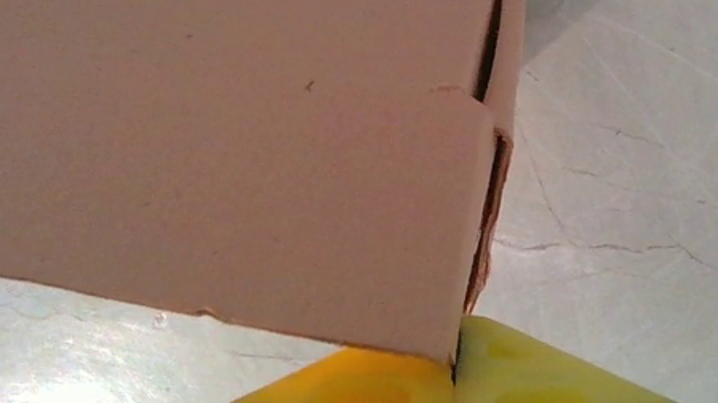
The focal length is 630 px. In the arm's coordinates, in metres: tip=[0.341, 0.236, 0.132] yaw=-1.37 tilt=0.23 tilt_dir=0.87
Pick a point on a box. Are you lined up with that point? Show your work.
Box: pixel (227, 130)
Where the gripper would land: (501, 122)
Gap right in the image ~ -0.035 m
Gap up in the image ~ 0.031 m
Image right, in the arm's axes = (cos(yaw), sin(yaw)) = (cos(-1.37), sin(-1.37)) = (0.199, -0.980)
Image up, in the arm's axes = (-sin(yaw), cos(yaw)) = (0.980, 0.199)
Move = gap right * image right + gap up * image up = -0.035 * (0.199, -0.980) + 0.031 * (0.980, 0.199) = (0.023, 0.040) m
New position = tip + move = (0.341, 0.236) + (0.023, 0.040) = (0.364, 0.276) m
Distance to move = sqrt(0.023**2 + 0.040**2) = 0.046 m
Lined up (within 0.02 m)? 0.046 >= 0.02, so no
